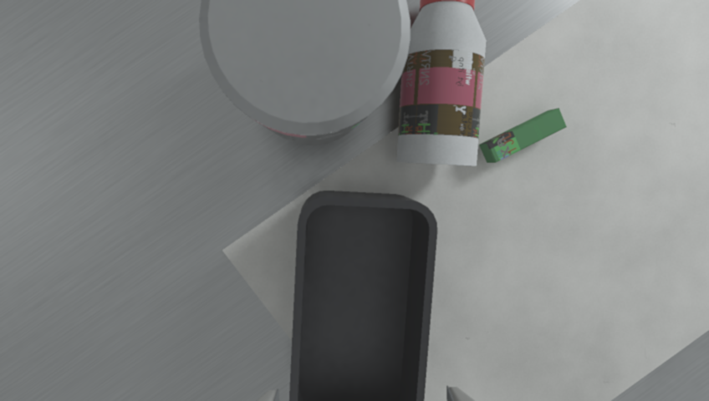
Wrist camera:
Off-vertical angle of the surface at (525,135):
90 degrees
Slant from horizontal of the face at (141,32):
0 degrees
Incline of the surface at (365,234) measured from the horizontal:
0 degrees
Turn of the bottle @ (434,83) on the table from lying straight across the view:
87 degrees
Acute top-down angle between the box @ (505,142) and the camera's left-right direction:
26 degrees
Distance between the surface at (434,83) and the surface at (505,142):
7 centimetres
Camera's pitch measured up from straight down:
8 degrees
